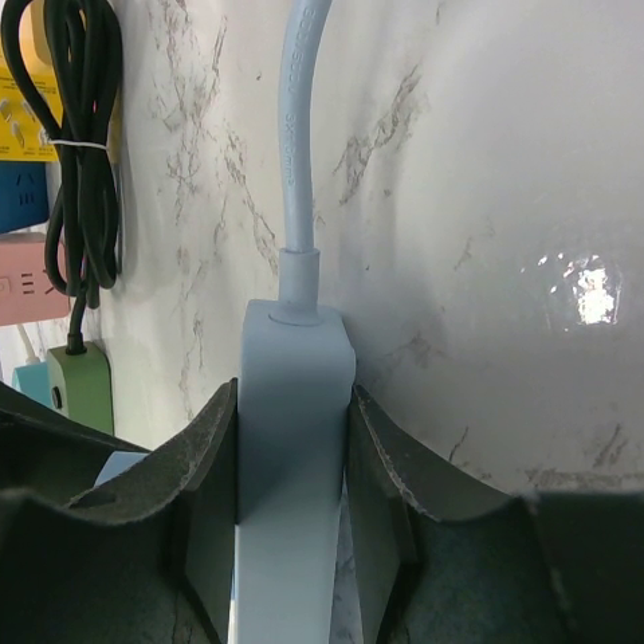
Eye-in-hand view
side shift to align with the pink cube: 206 millimetres to the left
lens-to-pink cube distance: 374 millimetres
